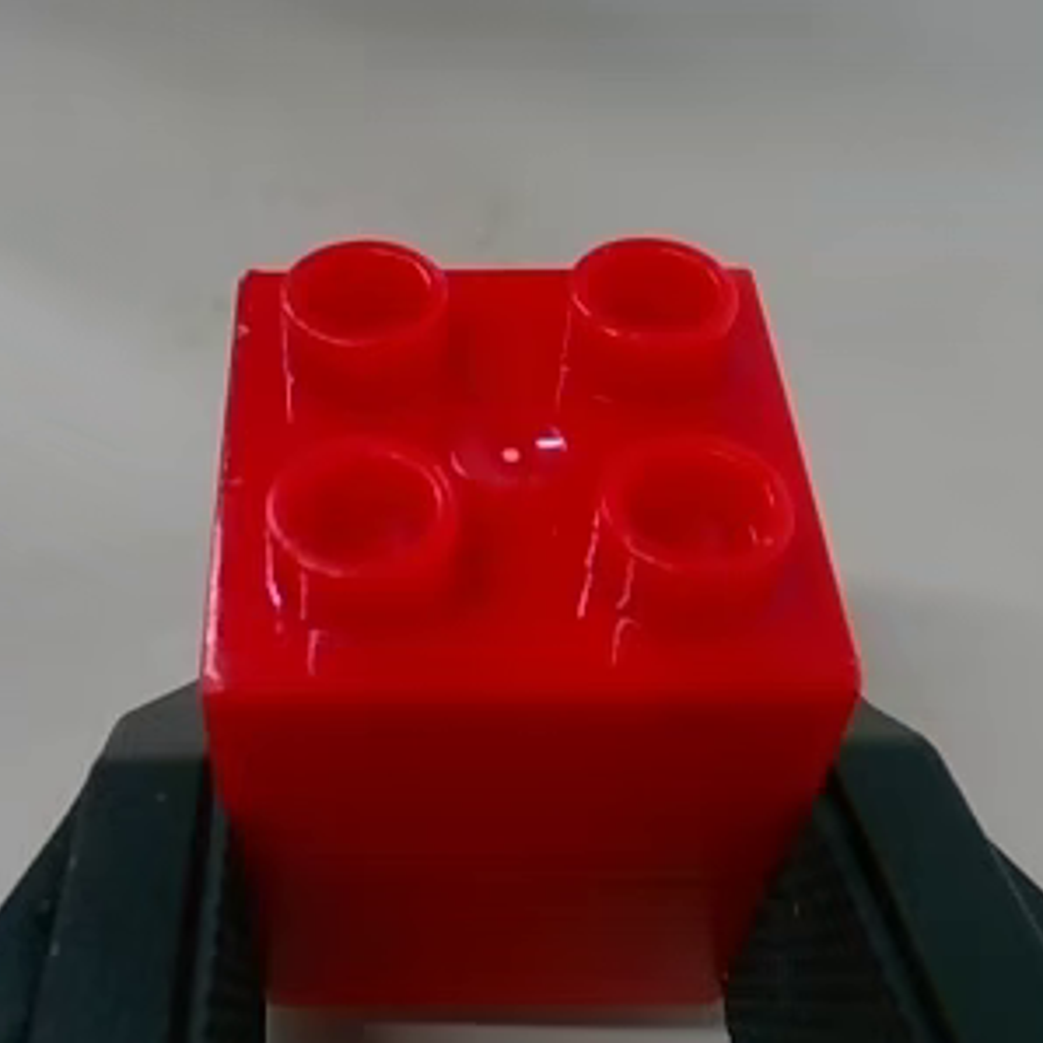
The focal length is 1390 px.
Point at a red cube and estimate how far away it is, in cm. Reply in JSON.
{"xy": [530, 677], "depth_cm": 6.6}
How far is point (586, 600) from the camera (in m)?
0.07
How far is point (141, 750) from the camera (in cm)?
7.7
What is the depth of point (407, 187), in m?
0.15
